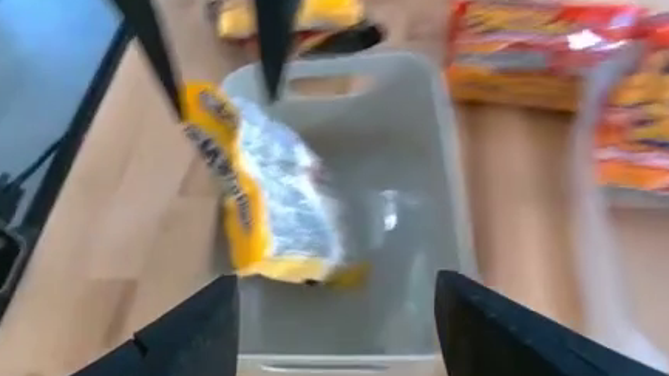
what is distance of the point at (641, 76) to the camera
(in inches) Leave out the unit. 11.0
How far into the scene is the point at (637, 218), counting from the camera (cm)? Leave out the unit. 33.3
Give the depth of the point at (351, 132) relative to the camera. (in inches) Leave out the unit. 15.1
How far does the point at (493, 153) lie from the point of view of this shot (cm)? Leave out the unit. 37.4
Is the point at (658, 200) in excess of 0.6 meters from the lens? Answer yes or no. no
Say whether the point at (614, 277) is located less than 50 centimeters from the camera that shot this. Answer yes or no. yes
